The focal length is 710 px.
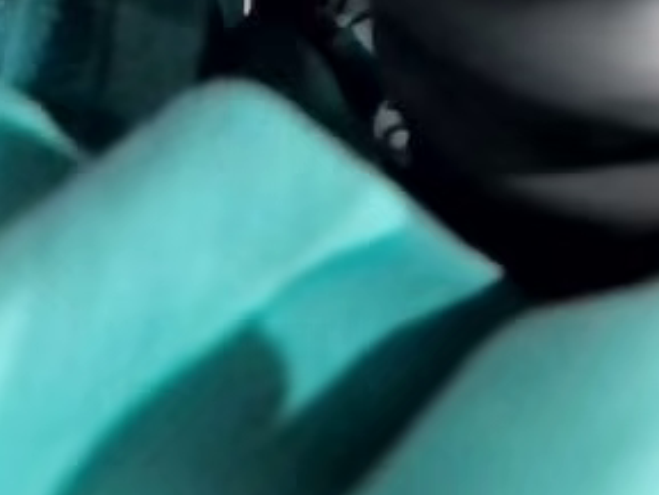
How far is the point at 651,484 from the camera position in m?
0.05

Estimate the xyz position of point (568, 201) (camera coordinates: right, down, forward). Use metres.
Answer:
(0.021, -0.004, 0.068)

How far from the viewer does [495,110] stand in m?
0.07

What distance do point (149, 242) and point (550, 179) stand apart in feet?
0.12

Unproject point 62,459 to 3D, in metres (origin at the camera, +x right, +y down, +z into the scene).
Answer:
(-0.020, 0.016, 0.053)

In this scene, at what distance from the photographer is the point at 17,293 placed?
54 millimetres

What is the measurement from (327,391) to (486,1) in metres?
0.03

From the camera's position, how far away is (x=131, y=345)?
0.06 m

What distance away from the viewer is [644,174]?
6.5cm

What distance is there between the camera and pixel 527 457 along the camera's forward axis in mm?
51

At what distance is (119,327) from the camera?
0.183 feet

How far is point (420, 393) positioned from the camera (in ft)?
0.20

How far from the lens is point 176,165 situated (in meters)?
0.06

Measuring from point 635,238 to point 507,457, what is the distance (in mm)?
27

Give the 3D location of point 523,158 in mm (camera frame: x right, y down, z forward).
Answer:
(17, -8, 67)

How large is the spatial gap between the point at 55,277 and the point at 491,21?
0.04m
